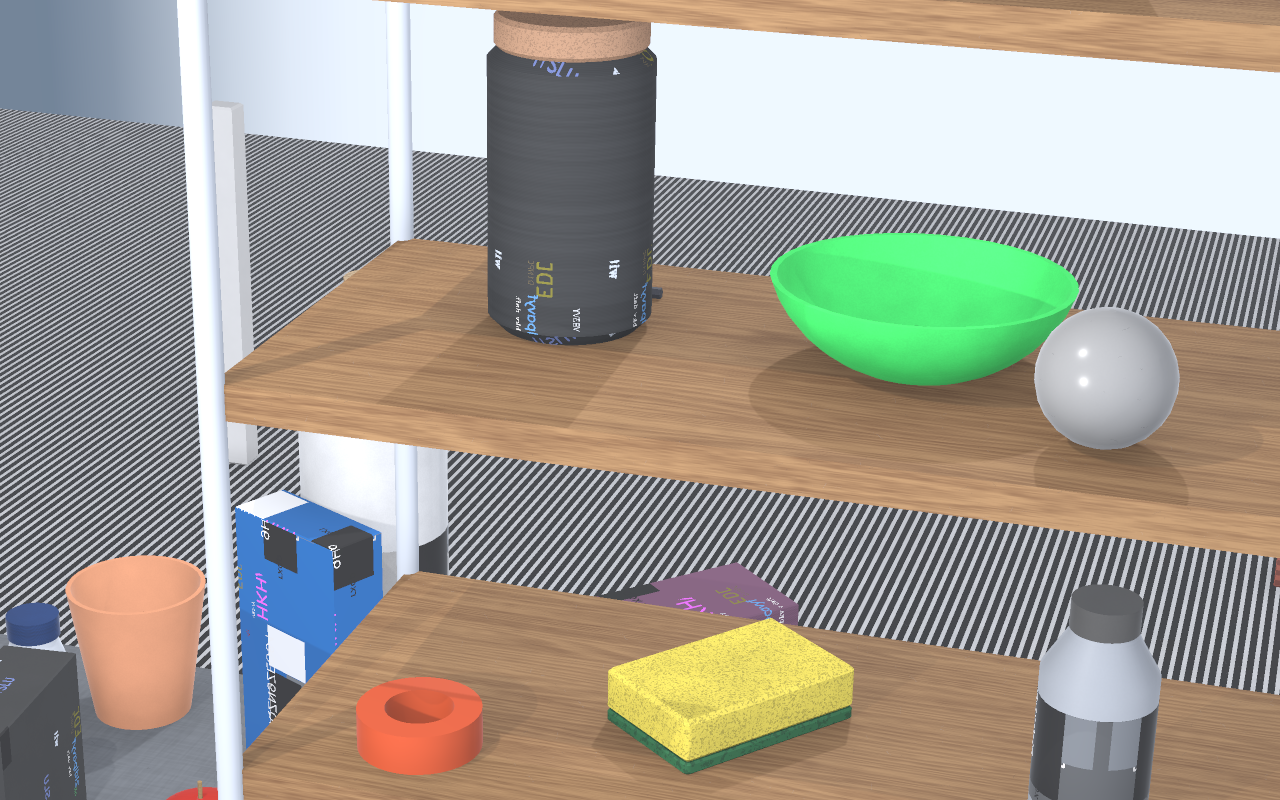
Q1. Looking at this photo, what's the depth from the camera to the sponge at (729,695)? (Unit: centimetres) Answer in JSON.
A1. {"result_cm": 108.6}

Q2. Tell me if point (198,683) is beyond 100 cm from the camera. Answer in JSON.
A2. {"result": true}

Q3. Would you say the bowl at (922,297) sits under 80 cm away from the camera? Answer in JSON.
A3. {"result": false}

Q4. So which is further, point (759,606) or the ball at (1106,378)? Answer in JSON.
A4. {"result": "point (759,606)"}

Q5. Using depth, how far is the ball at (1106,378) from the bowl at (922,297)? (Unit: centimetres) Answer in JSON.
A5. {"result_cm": 17.6}

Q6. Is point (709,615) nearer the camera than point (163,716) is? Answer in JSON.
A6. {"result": true}

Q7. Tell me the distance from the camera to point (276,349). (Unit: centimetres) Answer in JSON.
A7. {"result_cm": 104.4}

